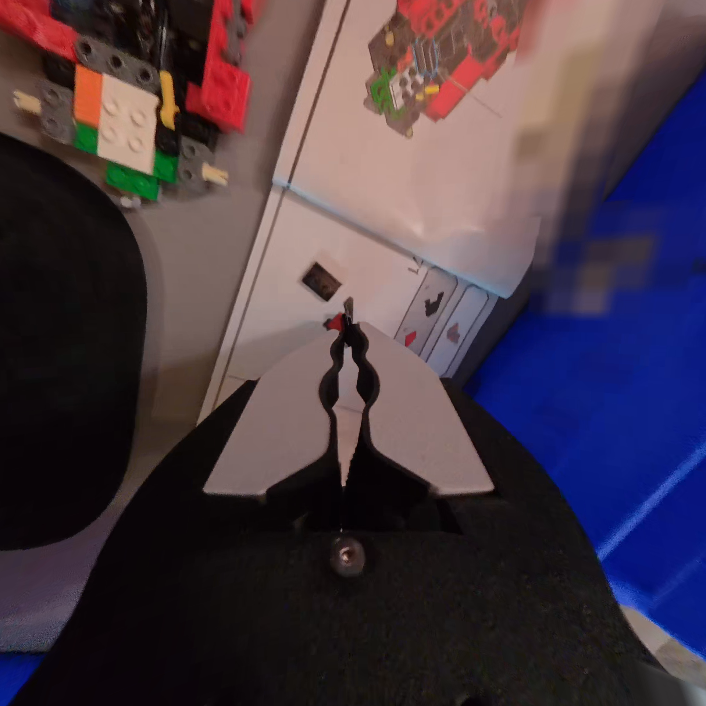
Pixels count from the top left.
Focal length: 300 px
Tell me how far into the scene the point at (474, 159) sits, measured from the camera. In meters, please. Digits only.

0.135

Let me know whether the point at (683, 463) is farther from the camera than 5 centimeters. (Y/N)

Y

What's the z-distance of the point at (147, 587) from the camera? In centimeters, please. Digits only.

5.0

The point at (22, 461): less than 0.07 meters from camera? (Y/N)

N

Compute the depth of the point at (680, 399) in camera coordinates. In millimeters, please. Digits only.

86

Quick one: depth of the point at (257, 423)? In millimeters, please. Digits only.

80

